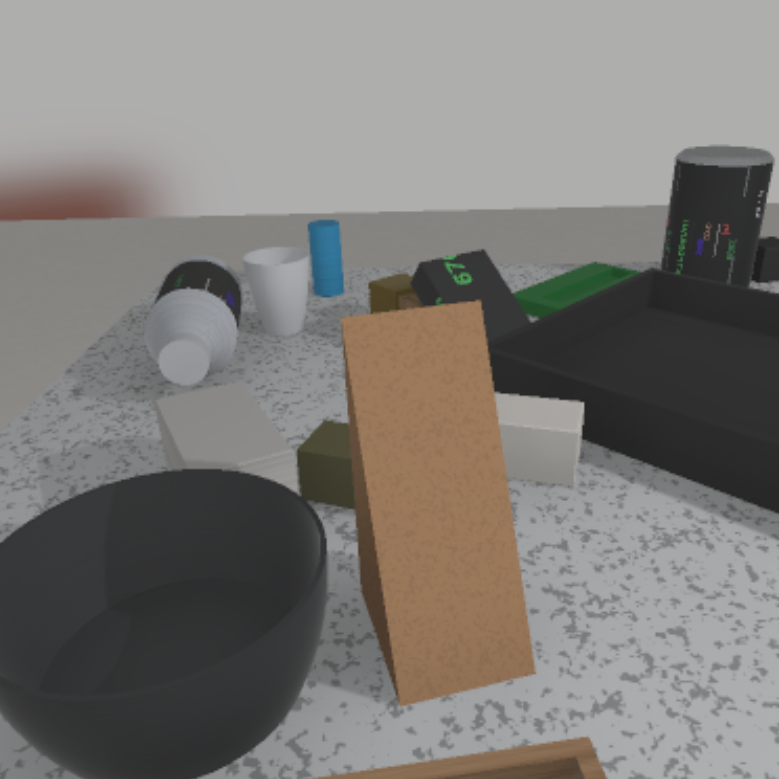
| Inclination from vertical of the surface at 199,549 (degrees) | 16 |
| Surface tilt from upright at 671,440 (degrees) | 0 |
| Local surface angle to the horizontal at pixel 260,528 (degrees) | 80 |
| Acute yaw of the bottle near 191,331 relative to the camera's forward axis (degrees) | 7 |
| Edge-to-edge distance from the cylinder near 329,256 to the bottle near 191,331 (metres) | 0.084 |
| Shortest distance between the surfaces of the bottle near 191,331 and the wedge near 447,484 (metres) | 0.207 |
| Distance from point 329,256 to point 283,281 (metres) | 0.100 |
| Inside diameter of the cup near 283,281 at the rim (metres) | 0.047 |
